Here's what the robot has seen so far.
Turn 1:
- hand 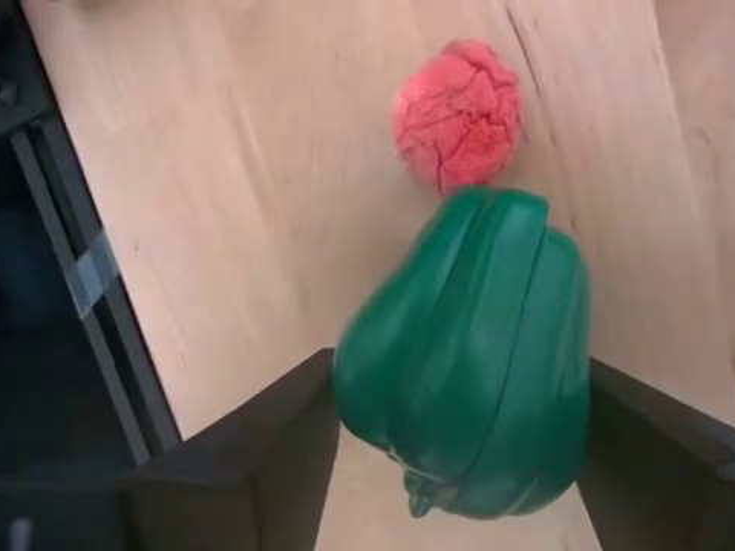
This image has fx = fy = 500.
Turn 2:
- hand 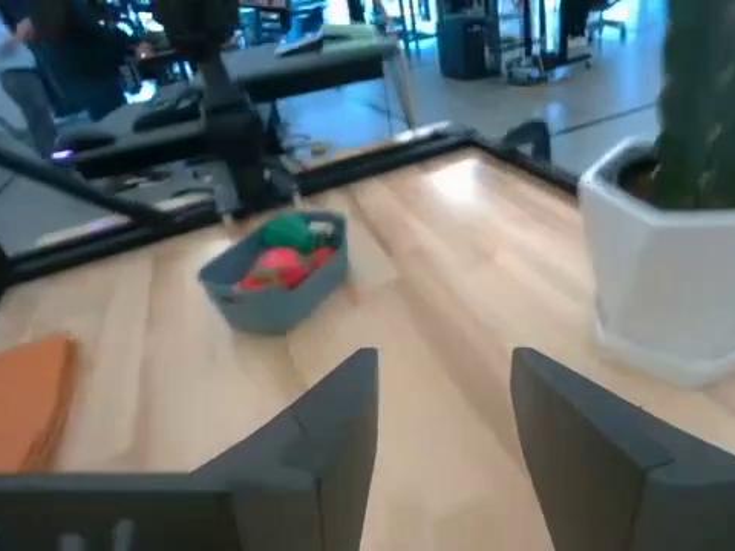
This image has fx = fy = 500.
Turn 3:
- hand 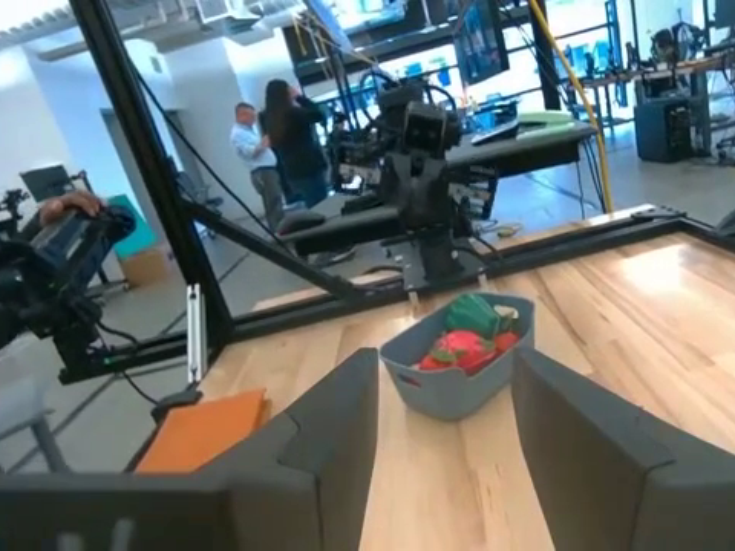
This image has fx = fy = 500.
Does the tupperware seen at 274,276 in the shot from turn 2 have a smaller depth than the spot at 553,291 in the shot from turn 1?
no
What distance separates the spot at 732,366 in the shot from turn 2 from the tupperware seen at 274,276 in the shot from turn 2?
15.4 in
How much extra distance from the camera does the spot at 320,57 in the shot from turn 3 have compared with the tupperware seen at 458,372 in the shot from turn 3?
177.4 in
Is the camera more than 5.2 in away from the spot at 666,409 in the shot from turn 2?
yes
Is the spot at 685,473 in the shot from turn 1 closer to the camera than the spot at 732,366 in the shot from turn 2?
yes
